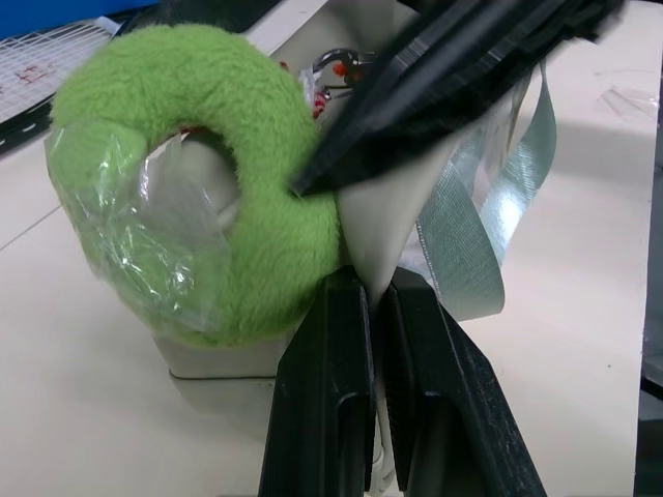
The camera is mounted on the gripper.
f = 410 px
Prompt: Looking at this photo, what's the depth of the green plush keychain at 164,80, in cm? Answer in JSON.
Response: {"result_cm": 9.2}

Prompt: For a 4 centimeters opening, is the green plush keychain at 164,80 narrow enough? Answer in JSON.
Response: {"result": false}

